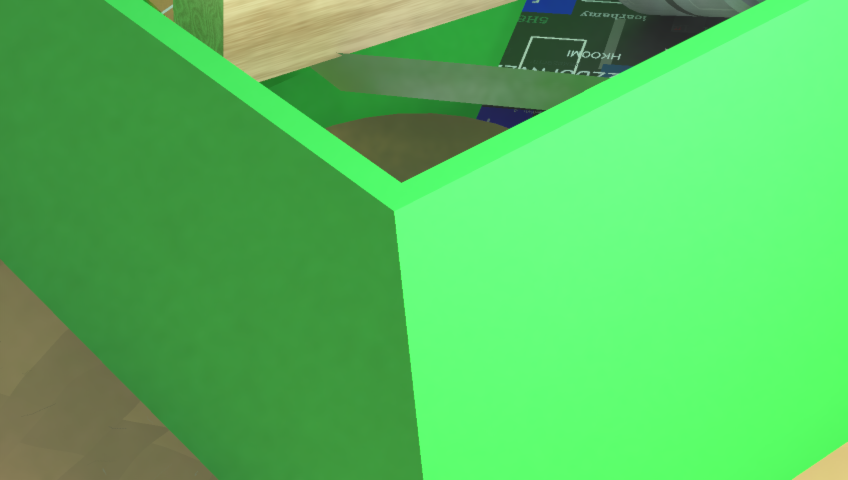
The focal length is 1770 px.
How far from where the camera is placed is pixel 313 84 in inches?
37.87

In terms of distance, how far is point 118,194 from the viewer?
0.678 metres

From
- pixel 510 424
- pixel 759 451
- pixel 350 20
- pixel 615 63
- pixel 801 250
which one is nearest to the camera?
pixel 510 424

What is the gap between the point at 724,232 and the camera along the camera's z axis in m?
0.597

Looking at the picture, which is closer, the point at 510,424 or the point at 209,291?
the point at 510,424

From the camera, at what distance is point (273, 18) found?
70.5 cm

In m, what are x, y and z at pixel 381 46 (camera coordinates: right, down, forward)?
(-0.024, -0.108, 0.989)

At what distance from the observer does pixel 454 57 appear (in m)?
0.973

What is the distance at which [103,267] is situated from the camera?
0.732 m

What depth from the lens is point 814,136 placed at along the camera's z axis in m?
0.604

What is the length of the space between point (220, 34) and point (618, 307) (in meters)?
0.215

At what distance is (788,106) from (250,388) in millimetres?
219

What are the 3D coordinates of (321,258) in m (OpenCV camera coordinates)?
(-0.032, 0.006, 0.547)

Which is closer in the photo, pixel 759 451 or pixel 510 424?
pixel 510 424

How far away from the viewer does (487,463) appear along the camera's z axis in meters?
0.573

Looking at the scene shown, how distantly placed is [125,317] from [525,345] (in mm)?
238

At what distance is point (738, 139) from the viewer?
0.578 meters

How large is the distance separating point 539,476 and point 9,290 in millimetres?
346

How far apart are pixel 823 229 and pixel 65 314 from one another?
0.356 meters

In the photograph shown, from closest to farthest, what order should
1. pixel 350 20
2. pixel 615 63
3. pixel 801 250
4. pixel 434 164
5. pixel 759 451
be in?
pixel 801 250 → pixel 759 451 → pixel 350 20 → pixel 434 164 → pixel 615 63

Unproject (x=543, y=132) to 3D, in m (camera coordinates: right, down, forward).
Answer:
(0.035, -0.032, 0.519)

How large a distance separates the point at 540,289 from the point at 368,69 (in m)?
0.236
